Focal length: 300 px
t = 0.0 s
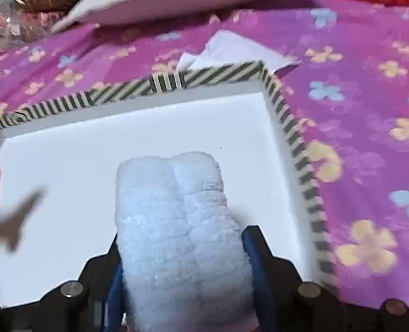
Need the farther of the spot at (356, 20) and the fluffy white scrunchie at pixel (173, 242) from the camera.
the spot at (356, 20)
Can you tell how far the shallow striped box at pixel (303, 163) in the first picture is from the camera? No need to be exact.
about 18 cm
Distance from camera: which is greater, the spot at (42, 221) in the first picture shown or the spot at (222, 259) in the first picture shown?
the spot at (42, 221) in the first picture shown
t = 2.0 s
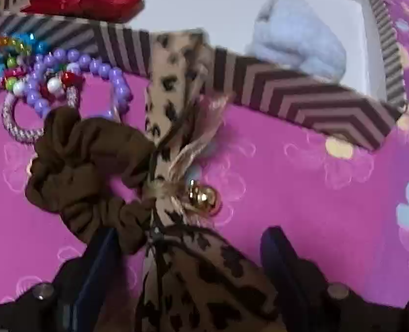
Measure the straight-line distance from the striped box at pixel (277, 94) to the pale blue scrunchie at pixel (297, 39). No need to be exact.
about 3 cm
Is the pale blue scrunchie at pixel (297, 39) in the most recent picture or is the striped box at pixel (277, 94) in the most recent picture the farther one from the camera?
the striped box
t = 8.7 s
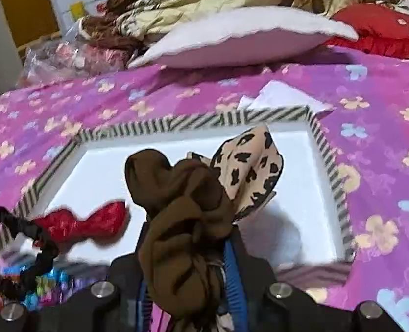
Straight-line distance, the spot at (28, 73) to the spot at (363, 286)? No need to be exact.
about 106 cm
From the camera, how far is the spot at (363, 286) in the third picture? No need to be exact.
about 19 cm
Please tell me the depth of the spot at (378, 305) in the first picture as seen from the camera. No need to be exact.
about 14 cm
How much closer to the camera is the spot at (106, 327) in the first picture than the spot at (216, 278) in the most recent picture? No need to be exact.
3 cm
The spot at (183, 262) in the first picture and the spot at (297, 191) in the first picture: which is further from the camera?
the spot at (297, 191) in the first picture
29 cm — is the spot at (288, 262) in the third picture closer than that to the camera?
yes
